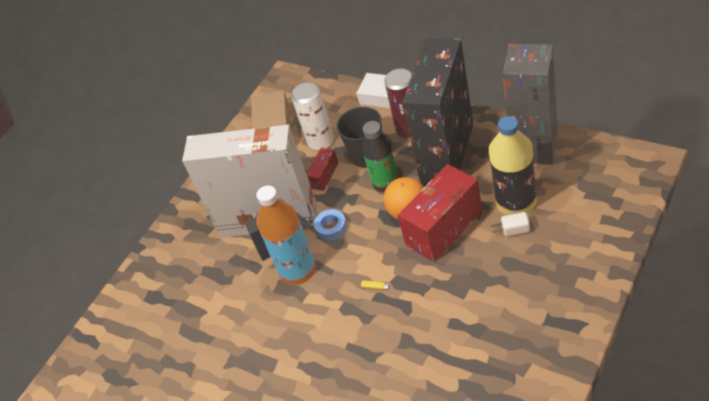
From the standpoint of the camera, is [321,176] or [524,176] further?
[321,176]

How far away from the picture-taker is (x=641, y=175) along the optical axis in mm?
1619

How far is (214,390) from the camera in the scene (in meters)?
1.510

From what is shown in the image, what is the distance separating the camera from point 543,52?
1545 mm

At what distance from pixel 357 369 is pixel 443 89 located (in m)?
0.469

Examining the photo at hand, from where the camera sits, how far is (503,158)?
151.6cm

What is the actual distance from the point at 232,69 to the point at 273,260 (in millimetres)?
1598

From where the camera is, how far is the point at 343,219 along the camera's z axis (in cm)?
166.1

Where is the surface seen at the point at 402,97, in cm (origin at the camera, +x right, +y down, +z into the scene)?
(8.6, -18.4, 169.7)

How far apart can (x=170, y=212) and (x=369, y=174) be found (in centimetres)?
38.9

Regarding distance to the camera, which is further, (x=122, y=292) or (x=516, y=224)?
(x=122, y=292)

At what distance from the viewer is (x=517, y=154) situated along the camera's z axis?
1.510 metres

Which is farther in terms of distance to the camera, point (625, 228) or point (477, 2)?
point (477, 2)

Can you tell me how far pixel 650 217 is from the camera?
61.38 inches

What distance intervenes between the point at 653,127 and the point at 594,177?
1.018 metres

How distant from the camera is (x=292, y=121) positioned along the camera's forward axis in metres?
1.874

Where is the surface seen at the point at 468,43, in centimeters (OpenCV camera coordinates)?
(35.1, -48.4, 292.5)
